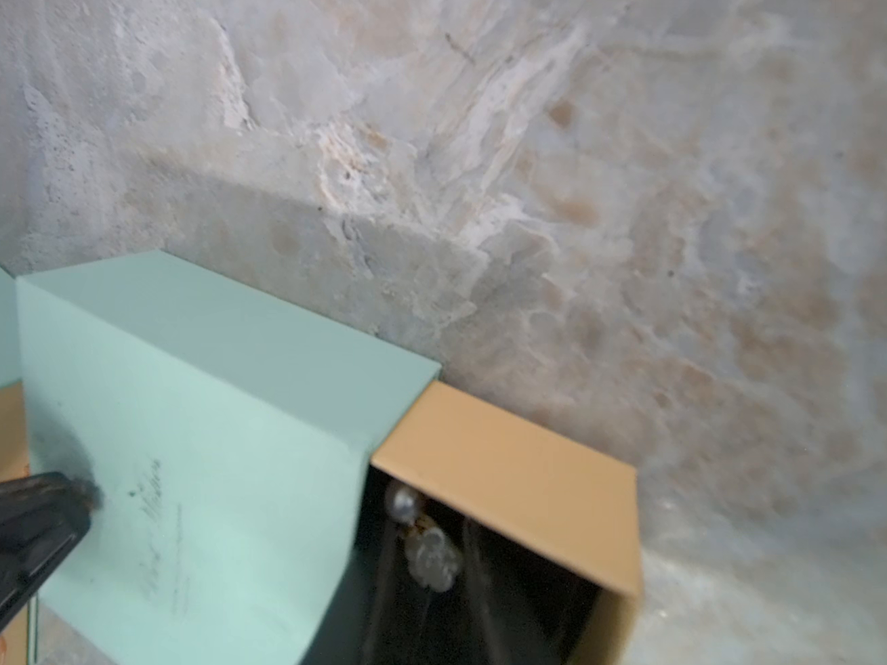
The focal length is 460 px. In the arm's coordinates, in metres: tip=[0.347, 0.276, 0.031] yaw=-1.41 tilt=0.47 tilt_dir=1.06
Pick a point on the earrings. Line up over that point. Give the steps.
Earrings: pixel (431, 552)
Going straight down, the gripper lands at: (436, 533)
Gap right in the picture ≈ 0.001 m
Gap up in the picture ≈ 0.001 m
Picture right, in the arm's axes = (cos(yaw), sin(yaw)) = (cos(-1.41), sin(-1.41)) = (0.160, -0.987)
Picture up, in the arm's axes = (-sin(yaw), cos(yaw)) = (0.987, 0.160)
Move = gap right · picture right + gap up · picture up = 0.001 · (0.160, -0.987) + 0.001 · (0.987, 0.160) = (0.001, -0.001) m
Target = tip + move = (0.347, 0.276) + (0.001, -0.001) = (0.348, 0.275) m
Length of the move = √(0.001² + (-0.001)²) = 0.001 m
Already lined up (within 0.02 m)? 0.001 < 0.02, so yes
